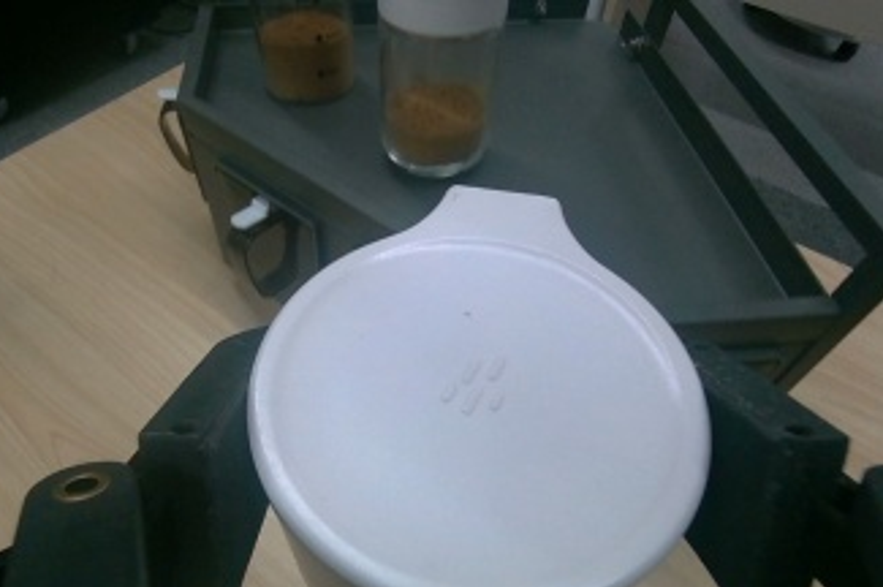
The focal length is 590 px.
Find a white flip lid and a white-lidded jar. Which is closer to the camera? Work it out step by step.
White flip lid: pixel (476, 411), depth ~ 7.9 cm
White-lidded jar: pixel (438, 33), depth ~ 26.9 cm
Depths: 7.9 < 26.9
Answer: white flip lid
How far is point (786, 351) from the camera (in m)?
0.273
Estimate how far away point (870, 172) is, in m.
1.539
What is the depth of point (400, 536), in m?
0.068
